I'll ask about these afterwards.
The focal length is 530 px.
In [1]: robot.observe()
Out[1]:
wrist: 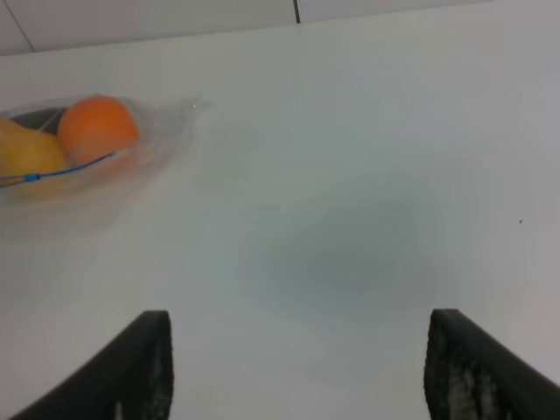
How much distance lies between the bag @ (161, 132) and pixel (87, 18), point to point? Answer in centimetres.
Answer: 21.5 cm
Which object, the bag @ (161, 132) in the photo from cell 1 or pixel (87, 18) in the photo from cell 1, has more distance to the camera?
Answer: pixel (87, 18) in the photo from cell 1
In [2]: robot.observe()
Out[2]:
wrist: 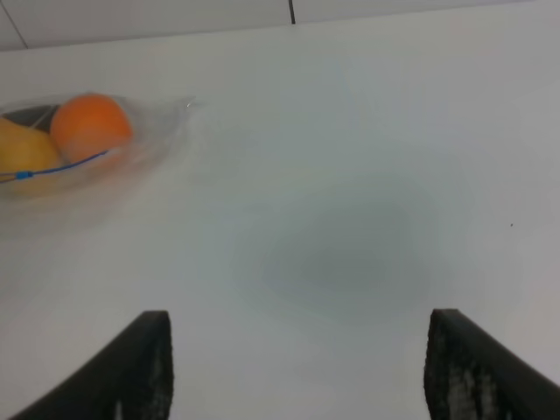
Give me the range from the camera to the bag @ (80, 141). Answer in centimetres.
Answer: 48.8 cm
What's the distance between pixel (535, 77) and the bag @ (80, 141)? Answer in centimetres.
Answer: 41.8 cm
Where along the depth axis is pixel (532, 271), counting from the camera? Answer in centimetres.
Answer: 35.6 cm
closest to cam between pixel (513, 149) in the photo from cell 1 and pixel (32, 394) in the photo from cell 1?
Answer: pixel (32, 394) in the photo from cell 1
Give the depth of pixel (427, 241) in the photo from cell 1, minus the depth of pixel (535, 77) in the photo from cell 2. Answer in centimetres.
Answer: -9.8 cm
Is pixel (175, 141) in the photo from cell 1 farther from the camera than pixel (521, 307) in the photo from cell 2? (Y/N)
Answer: Y
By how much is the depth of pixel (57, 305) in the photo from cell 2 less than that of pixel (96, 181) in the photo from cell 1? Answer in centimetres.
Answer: 8.8 cm
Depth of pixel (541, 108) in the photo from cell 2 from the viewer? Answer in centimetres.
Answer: 45.4 cm
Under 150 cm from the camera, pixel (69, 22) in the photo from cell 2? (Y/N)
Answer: Y
